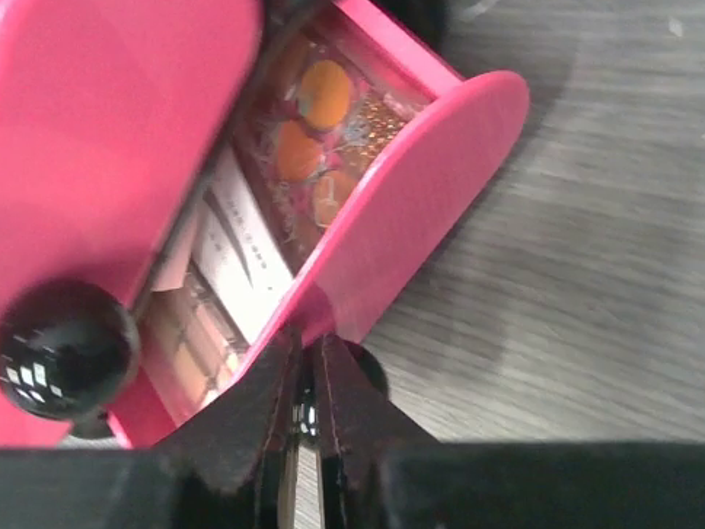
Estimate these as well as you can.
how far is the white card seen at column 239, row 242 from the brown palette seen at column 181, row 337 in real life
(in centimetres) Somewhere around 4.9 centimetres.
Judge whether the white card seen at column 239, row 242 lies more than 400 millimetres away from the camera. no
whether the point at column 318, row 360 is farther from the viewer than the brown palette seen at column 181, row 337 no
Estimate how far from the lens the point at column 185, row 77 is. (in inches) That's 4.4 inches.
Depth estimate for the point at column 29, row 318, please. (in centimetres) 12.2 centimetres from the camera.
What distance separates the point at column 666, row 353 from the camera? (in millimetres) The depth is 146 millimetres.
